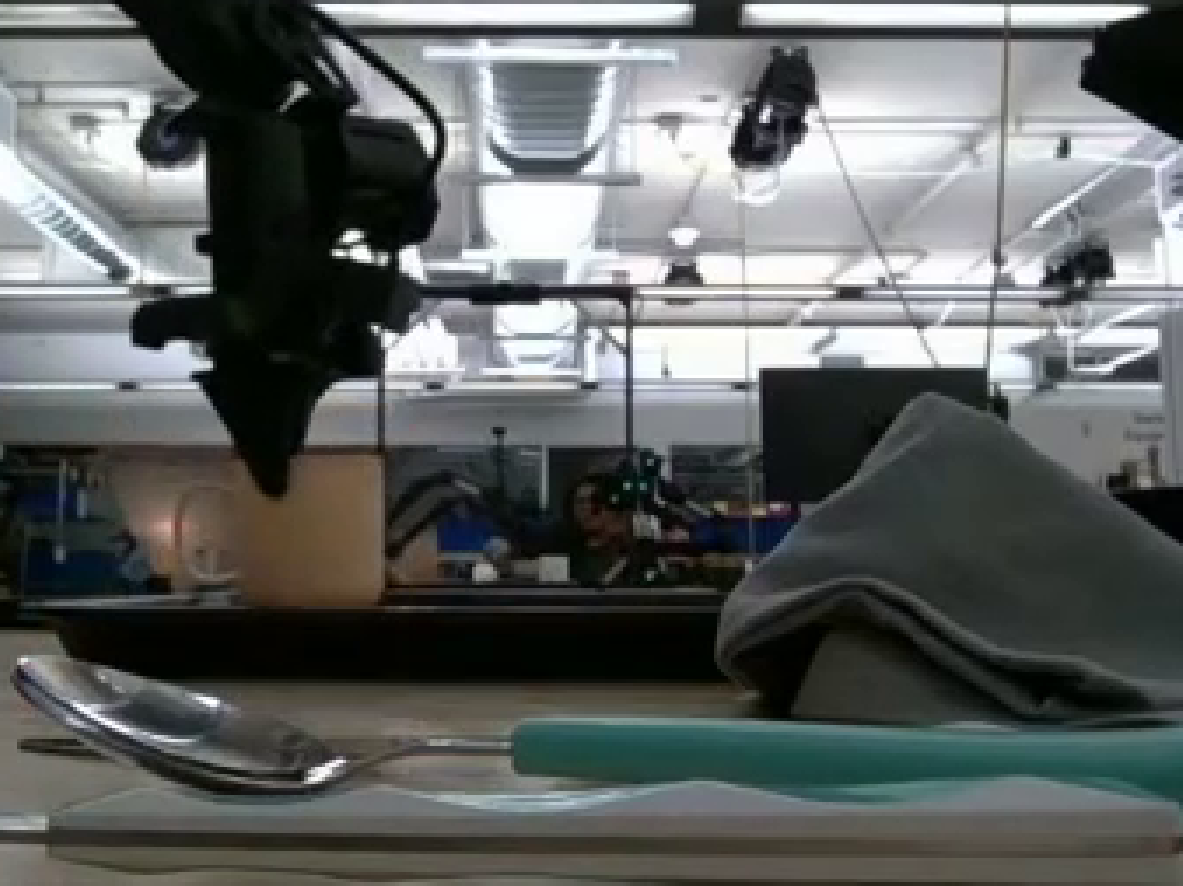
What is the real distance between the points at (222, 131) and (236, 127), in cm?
0.8
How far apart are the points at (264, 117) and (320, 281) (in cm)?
9.9
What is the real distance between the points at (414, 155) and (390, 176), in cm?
2.6
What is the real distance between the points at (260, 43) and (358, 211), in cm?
10.5
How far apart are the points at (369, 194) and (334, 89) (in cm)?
6.0
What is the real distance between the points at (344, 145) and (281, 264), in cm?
9.1
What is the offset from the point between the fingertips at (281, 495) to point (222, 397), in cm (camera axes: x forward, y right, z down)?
-1.1, -3.0, -5.4
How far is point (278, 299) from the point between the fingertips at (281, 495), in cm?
10.9
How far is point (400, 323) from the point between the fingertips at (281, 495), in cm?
11.6
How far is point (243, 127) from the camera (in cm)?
61.3
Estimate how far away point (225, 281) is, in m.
0.614
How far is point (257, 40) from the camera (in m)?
0.607
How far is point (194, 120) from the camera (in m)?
0.607
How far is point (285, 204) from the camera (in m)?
0.620
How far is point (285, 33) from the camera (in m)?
0.616
